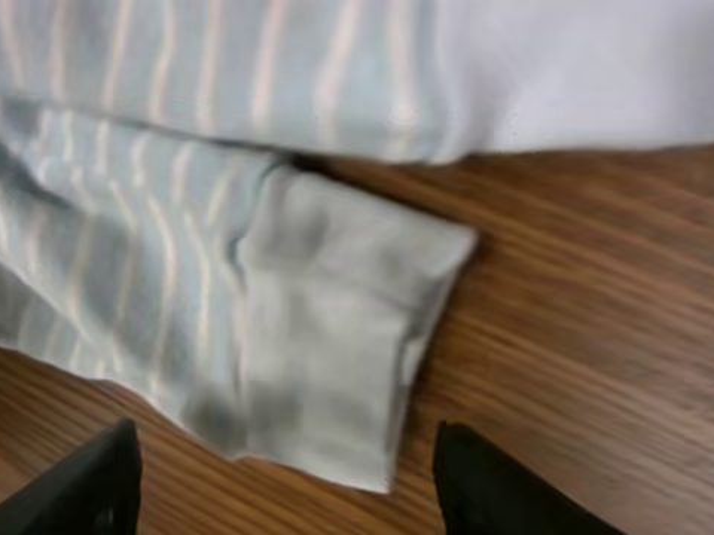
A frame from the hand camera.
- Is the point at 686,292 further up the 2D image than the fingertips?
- Yes.
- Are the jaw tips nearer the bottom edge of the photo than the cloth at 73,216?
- Yes.
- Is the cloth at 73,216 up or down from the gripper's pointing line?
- The gripper should go up.
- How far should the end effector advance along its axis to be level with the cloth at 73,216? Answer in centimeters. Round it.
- Estimated 3 cm.
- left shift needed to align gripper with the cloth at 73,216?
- yes
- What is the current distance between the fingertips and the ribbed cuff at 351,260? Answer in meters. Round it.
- I'd put it at 0.04 m.
